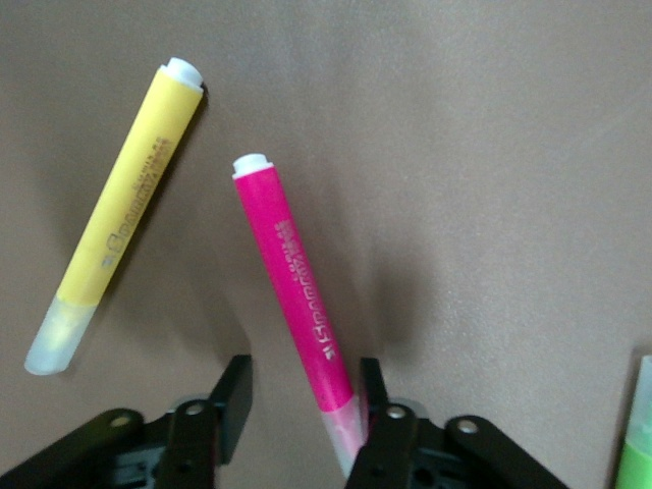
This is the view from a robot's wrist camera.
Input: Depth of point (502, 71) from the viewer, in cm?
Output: 12.8 cm
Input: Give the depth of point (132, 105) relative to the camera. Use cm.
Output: 13.8 cm
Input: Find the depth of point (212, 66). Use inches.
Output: 5.3 in
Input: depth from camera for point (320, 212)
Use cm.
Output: 14.2 cm
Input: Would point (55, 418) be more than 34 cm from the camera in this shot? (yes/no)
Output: No
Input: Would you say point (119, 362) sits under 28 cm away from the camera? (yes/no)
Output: Yes
